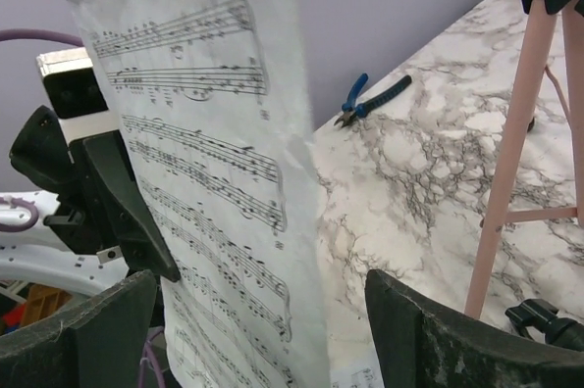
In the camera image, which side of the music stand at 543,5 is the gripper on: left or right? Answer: left
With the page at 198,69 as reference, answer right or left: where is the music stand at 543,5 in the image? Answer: right
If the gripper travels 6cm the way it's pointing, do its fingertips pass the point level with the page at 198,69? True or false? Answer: true
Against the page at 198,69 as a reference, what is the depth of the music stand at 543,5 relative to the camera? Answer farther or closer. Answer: farther
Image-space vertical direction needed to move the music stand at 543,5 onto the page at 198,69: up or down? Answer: down
